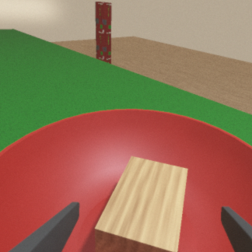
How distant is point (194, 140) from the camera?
7.57 inches

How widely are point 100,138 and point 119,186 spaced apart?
69mm

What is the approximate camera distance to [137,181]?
0.142m

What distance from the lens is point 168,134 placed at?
0.202 m

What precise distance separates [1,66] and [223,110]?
0.435 m

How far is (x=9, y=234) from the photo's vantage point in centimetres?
13.3

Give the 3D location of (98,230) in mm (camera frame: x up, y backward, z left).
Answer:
(-51, -115, 13)

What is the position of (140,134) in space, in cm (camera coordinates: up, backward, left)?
(-0.7, -20.6, -1.4)

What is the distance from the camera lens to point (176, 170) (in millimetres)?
151

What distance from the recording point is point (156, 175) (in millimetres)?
147

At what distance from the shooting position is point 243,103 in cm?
228.9

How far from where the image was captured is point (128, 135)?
0.206 metres

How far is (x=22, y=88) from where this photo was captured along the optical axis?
37.1 centimetres

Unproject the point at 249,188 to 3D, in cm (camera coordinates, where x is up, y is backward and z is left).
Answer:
(-4.4, -15.1, -8.7)
